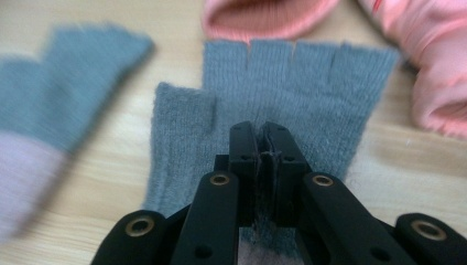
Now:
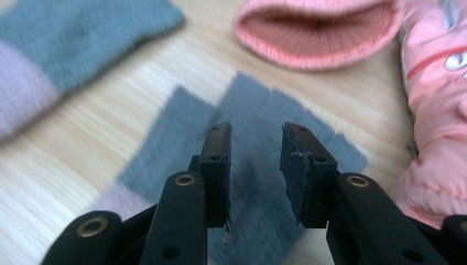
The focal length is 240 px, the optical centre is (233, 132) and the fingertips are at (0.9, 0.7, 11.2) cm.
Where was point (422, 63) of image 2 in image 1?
out of view
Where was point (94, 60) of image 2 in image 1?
[86, 111]
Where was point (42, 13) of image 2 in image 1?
[18, 93]
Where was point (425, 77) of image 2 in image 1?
[390, 4]
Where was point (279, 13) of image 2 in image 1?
[239, 1]
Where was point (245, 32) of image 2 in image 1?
[215, 28]
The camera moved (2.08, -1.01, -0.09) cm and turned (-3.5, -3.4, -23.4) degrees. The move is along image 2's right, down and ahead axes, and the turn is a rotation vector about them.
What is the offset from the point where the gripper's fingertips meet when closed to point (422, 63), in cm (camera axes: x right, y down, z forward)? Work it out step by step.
Same point in image 1: out of view, so can't triangulate
Depth by eye ≈ 14.8 cm
Right of the camera ≈ 11.8 cm
Down from the camera ≈ -4.3 cm
Offset = (right, down, depth) - fingertips = (11.8, -4.3, 14.8) - (0.9, 0.7, 11.2) = (10.9, -5.0, 3.6) cm
Between the fingers? no
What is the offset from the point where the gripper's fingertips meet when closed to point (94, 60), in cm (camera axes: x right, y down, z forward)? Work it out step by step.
Same point in image 1: (86, 111)
Lens distortion: small
Corrected for the turn = (86, 111) rotated by (3.5, 3.4, 23.4) degrees = (125, 44)
Shift in x = 125 - 94 = 31 px
Pixels from centre = 125 - 233 = -108 px
Depth = (focal length × move right - pixels from centre × move ahead) / shift = (240 × 2.08 - (-108) × (-0.09)) / 31 = (499.2 - 9.72) / 31 = 489.48 / 31 = 15.8 cm
Right of the camera = (x - centre x) × depth / focal length = (94 - 233) × 15.8 / 240 = -9.2 cm
Down from the camera = (y - centre y) × depth / focal length = (60 - 132) × 15.8 / 240 = -4.7 cm
Offset = (right, down, depth) - fingertips = (-9.2, -4.7, 15.8) - (0.9, 0.7, 11.2) = (-10.1, -5.4, 4.6) cm
Between the fingers? no
